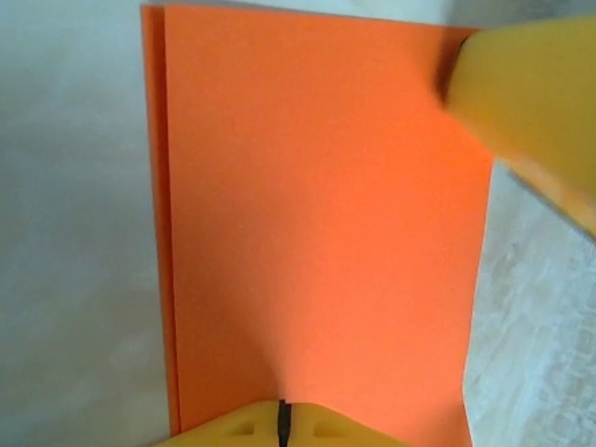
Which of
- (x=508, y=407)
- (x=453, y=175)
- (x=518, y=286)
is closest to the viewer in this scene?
(x=453, y=175)

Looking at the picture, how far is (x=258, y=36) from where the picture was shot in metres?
0.063

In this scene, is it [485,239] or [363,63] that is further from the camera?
[485,239]

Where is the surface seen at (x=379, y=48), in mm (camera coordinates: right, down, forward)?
(12, -27, 82)

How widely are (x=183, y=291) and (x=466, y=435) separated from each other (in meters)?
0.128

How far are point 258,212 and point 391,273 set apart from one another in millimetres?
39

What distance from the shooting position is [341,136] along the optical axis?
80 millimetres

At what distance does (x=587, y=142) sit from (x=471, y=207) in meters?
0.039

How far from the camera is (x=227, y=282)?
7.0 centimetres

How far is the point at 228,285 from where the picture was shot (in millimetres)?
70

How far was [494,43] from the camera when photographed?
0.316 ft

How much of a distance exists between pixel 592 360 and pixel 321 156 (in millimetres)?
286

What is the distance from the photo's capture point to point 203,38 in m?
0.058

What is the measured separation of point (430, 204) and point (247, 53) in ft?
0.185

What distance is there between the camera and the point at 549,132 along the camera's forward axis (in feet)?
0.290

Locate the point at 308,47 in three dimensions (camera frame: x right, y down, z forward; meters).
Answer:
(0.001, -0.023, 0.070)

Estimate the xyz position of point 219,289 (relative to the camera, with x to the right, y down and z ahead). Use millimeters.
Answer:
(-10, 9, 69)

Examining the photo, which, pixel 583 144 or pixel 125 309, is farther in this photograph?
pixel 583 144

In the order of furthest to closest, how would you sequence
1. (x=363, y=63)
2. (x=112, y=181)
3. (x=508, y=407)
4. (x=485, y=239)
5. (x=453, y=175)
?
(x=508, y=407)
(x=485, y=239)
(x=453, y=175)
(x=363, y=63)
(x=112, y=181)

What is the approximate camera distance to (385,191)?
0.092 meters

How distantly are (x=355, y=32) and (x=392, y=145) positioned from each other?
0.070ft

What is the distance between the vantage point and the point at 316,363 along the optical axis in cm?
9.0
